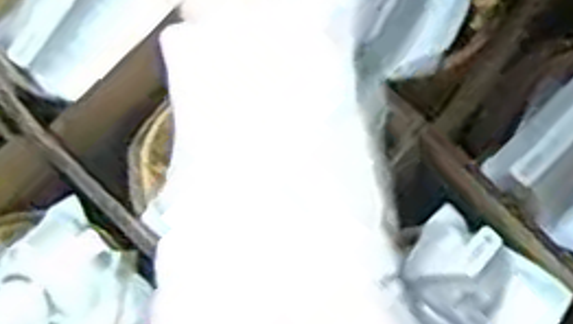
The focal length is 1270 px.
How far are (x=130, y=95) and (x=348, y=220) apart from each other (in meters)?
0.264

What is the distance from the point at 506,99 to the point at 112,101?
0.170 metres

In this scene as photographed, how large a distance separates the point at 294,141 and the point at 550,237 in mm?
239

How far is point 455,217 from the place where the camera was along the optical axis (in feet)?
1.709

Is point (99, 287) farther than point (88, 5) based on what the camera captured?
No

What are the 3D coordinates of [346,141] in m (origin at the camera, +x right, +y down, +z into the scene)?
(0.015, -0.005, 0.309)

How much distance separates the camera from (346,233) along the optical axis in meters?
0.311

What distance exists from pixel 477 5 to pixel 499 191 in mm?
85

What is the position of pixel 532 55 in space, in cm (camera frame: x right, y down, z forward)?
(10.8, -4.7, 54.9)

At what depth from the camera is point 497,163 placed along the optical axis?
535 millimetres

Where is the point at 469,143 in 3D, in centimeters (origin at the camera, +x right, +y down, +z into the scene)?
(7.9, -0.8, 54.4)

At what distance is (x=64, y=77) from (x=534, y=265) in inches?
9.03

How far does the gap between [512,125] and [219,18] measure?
258 mm

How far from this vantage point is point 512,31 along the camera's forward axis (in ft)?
1.797

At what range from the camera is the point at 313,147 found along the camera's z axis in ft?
1.020

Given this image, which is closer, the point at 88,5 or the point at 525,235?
the point at 525,235

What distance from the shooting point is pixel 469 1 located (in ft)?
1.831

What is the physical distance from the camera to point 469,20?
55.8 centimetres

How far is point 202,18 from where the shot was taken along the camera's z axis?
0.318 m

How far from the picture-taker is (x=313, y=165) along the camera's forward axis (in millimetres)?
312
